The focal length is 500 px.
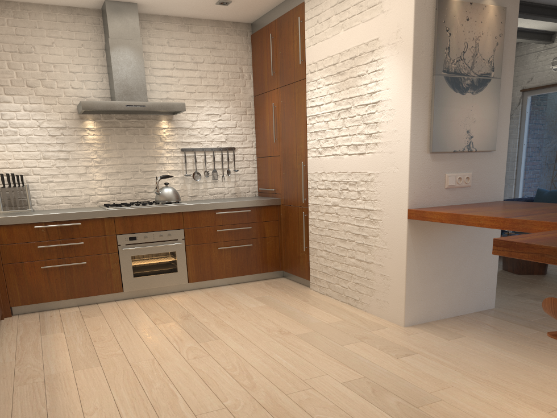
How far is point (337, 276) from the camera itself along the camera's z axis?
4631mm

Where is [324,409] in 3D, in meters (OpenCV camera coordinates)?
(0.24, 1.05, 2.49)

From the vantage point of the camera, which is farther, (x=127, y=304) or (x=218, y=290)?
(x=218, y=290)

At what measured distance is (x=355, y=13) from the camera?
13.8 feet

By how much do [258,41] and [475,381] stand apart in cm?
438

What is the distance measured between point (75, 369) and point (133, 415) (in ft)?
2.88

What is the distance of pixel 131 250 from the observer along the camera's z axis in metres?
4.94

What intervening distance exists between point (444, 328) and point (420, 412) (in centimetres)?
142

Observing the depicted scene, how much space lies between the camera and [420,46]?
3664 millimetres

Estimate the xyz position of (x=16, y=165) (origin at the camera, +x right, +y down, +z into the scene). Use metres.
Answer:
(-2.57, -0.41, 5.01)

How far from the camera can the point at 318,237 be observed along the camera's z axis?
4.93m

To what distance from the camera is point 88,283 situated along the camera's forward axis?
4.77m

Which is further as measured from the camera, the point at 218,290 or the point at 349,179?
the point at 218,290

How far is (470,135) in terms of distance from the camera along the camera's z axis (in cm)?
390

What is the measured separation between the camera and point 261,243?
5.57m

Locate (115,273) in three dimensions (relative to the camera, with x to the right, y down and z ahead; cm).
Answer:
(-162, 64, 488)

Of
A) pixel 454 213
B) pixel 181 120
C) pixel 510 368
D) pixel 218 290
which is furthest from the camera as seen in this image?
pixel 181 120

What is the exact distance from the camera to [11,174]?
4910 mm

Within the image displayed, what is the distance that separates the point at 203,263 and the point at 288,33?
2.42 meters

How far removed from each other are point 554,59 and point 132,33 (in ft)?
20.1

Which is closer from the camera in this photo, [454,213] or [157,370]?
[157,370]

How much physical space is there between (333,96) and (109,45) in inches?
87.2

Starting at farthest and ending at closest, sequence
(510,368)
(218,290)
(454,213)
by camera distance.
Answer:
(218,290), (454,213), (510,368)
